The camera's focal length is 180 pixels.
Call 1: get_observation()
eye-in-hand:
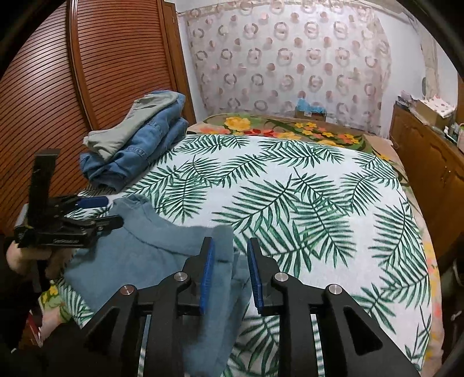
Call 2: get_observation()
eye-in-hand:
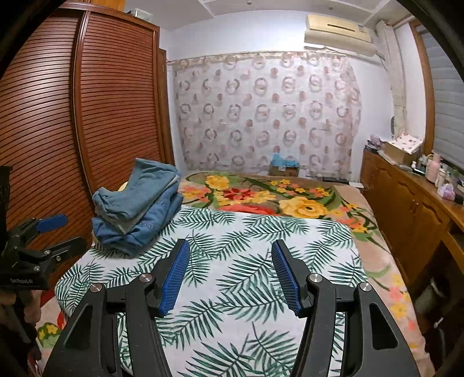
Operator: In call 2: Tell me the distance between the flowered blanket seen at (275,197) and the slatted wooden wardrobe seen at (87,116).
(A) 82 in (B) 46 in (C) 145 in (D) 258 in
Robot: (B)
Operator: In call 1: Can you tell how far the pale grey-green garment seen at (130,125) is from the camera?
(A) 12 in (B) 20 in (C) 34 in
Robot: (A)
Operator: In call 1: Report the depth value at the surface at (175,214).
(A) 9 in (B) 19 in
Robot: (A)
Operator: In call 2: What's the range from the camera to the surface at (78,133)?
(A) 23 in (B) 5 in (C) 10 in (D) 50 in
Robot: (A)
